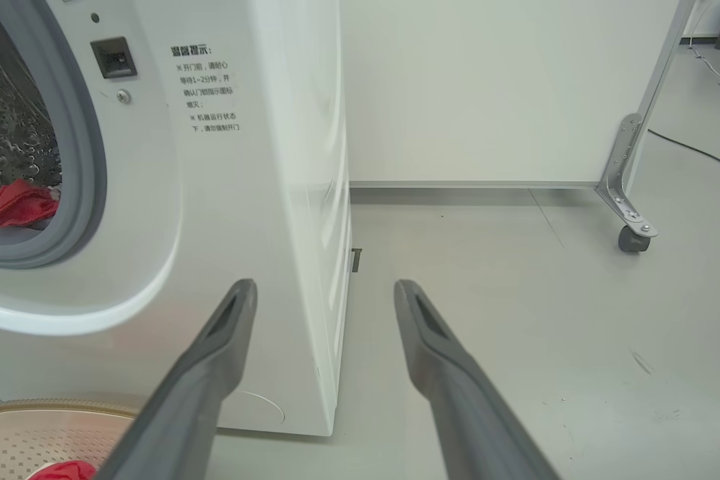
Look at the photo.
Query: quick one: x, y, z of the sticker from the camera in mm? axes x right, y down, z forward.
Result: [-52, -90, 175]
